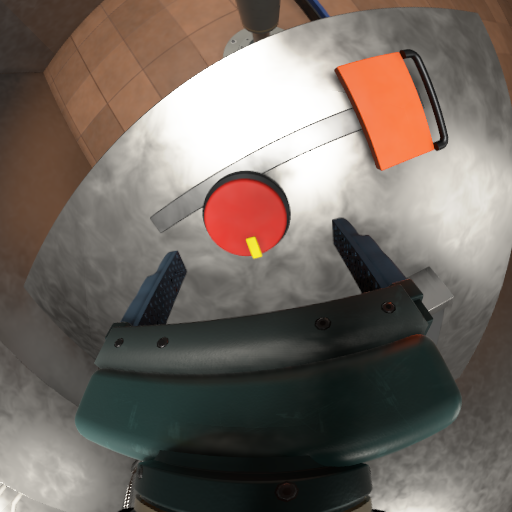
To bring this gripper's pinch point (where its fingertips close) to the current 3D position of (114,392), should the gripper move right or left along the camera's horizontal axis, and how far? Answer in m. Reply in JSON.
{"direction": "left", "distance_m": 0.041}

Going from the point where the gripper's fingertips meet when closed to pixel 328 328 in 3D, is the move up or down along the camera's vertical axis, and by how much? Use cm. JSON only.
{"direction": "down", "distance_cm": 2.7}

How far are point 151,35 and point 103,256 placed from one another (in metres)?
1.269

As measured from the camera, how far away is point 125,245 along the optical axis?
32.3 centimetres

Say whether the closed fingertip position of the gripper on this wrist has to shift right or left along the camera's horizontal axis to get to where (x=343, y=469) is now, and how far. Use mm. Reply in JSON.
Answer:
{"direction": "right", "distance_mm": 18}

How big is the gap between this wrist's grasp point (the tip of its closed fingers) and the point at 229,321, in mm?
91

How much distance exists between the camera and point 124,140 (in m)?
0.233

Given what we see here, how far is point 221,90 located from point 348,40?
17.1cm

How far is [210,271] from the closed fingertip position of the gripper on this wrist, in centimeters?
20.3

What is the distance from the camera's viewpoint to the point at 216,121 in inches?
8.79

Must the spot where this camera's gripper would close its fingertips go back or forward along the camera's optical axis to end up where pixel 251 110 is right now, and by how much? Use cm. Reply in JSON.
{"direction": "forward", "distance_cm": 6.2}

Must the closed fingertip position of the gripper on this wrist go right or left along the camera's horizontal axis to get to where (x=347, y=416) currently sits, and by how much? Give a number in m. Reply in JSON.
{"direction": "right", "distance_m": 0.020}

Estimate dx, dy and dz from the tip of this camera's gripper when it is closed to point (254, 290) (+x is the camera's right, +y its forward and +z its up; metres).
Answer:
(-0.002, 0.203, -0.063)

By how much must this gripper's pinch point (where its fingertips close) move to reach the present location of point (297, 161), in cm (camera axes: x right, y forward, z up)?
(5.1, 9.3, 10.8)

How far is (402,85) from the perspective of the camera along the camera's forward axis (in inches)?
6.02

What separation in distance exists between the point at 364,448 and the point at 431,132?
0.349 meters

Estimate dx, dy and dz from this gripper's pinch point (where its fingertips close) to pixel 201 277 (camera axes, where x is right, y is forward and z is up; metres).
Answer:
(-0.088, 0.195, -0.042)

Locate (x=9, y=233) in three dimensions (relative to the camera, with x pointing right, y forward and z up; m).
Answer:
(-1.051, 0.494, 0.096)

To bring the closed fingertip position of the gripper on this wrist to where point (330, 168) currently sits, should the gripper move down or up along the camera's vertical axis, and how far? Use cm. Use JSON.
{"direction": "up", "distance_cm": 10.2}

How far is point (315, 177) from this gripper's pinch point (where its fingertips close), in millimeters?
156
